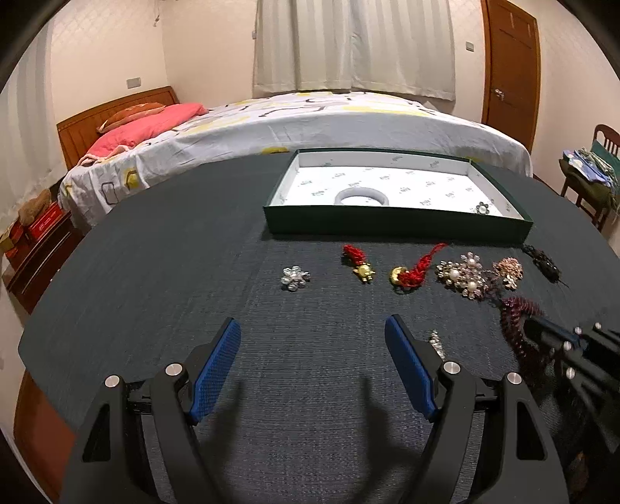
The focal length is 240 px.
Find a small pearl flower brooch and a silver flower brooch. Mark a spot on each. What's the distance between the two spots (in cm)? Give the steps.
Small pearl flower brooch: pixel (483, 208), depth ≈ 25.3 cm
Silver flower brooch: pixel (295, 277), depth ≈ 19.7 cm
Difference in the image plane ≈ 25.7 cm
Depth difference = 25.3 - 19.7 = 5.6 cm
Distance = √(difference in the image plane² + depth difference²) = √(25.7² + 5.6²) = 26.3 cm
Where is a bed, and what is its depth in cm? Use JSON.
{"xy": [310, 124], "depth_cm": 54.9}
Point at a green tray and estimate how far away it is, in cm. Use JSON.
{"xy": [399, 227], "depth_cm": 23.1}
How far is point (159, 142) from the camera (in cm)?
62.3
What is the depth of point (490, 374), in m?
0.119
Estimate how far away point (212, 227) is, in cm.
28.4
